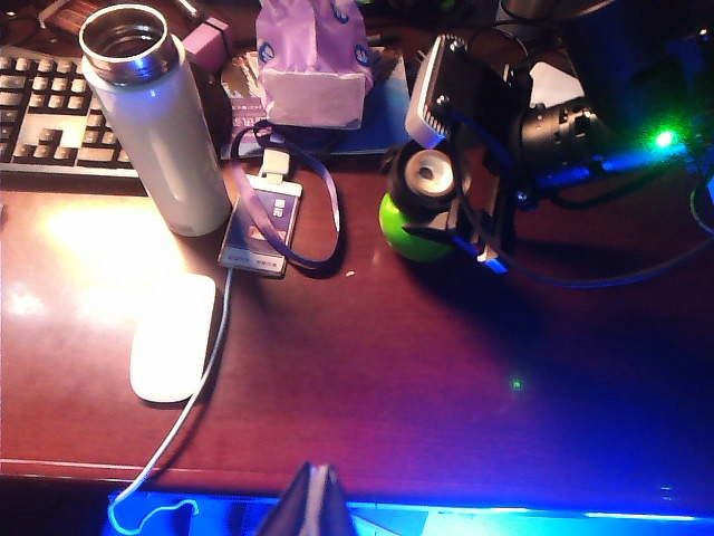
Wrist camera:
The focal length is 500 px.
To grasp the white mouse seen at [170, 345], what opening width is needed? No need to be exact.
6 cm
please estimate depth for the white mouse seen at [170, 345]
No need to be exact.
42 cm
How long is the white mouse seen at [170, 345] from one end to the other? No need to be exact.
11 cm
